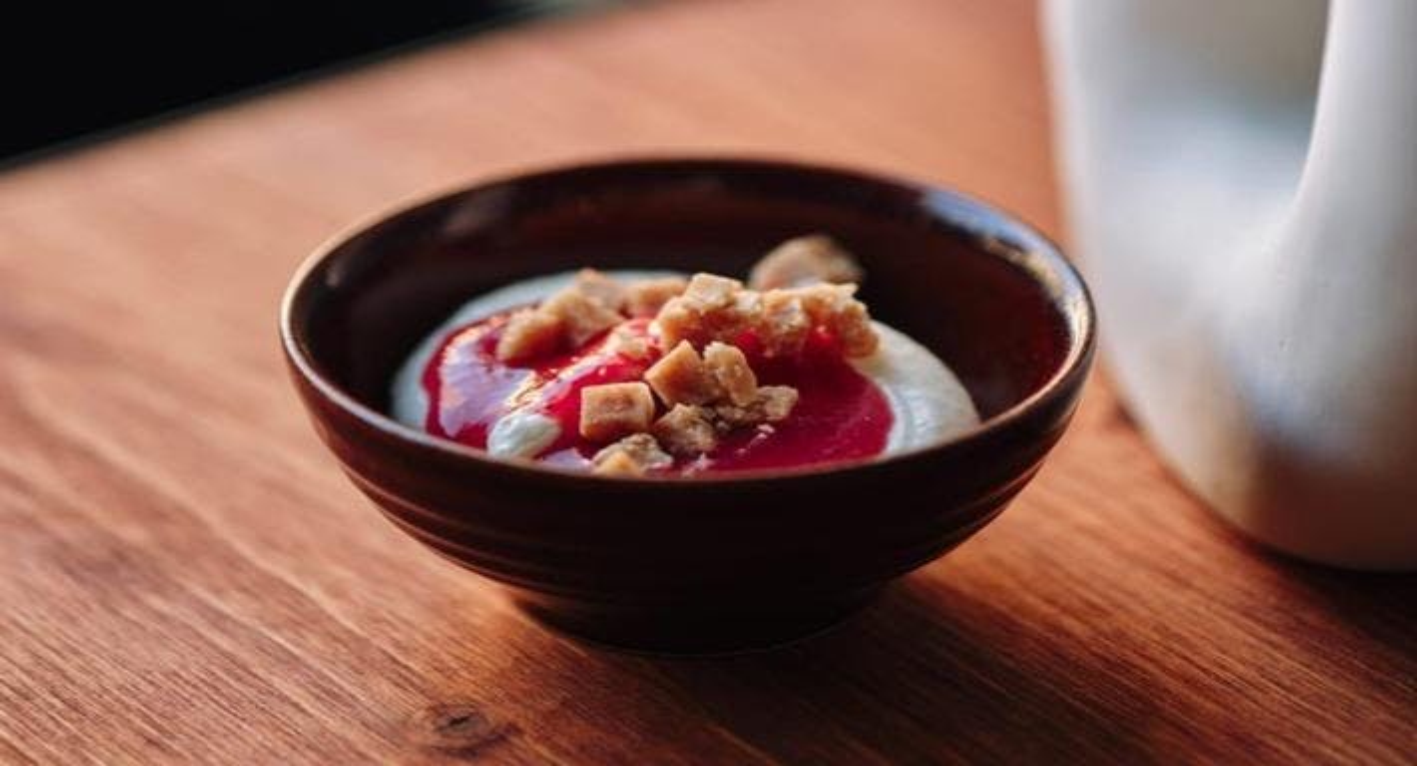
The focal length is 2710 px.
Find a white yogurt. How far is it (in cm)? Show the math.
Location: (885, 368)
Edge pixels: (406, 364), (968, 395)
Size in pixels = sqrt((968 - 406)^2 + (395 - 364)^2) = 563 px
Physical size: about 8.5 cm
Distance from the camera = focal length * physical size / size in pixels = 2710 * 8.5 / 563 = 40.9 cm
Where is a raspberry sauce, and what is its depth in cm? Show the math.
Location: (559, 385)
Edge pixels: (424, 382), (891, 421)
Size in pixels = sqrt((891 - 424)^2 + (421 - 382)^2) = 469 px
Physical size: about 6.9 cm
Distance from the camera = focal length * physical size / size in pixels = 2710 * 6.9 / 469 = 39.9 cm
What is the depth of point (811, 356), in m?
0.404
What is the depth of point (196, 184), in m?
0.582
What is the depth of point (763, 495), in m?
0.356
